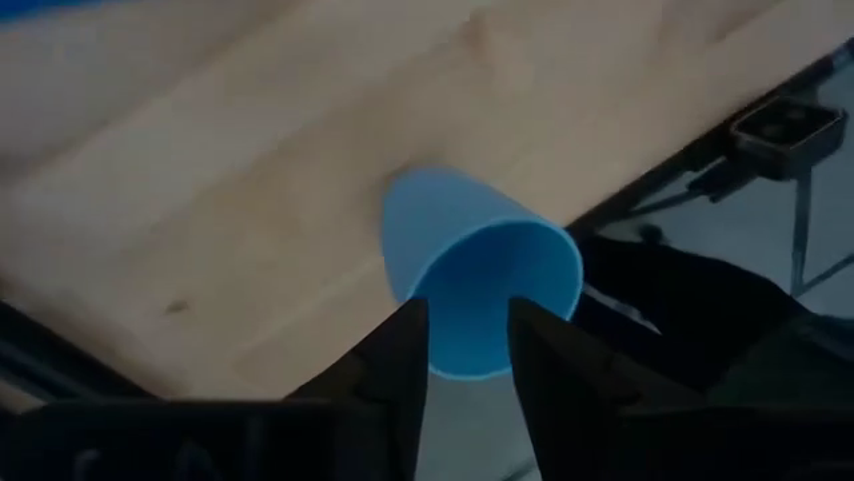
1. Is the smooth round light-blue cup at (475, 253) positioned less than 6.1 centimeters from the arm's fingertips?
no
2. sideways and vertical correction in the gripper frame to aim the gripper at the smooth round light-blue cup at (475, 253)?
1.4 centimeters to the right; 2.9 centimeters down
